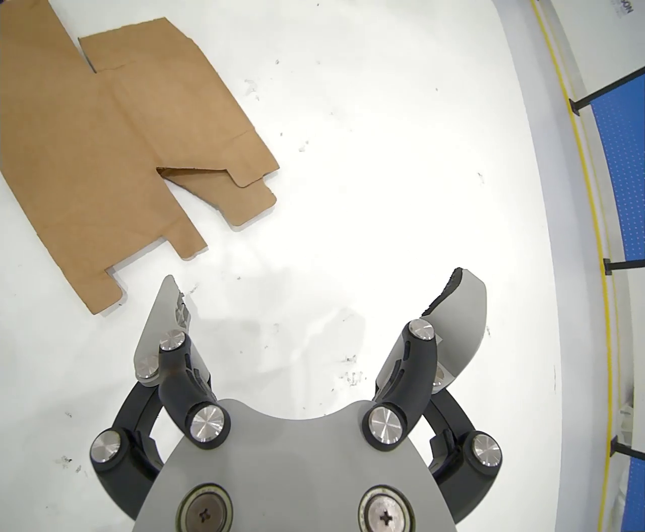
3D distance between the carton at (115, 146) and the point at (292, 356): 0.191 m
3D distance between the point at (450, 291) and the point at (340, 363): 0.134 m
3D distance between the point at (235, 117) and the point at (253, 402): 0.215 m
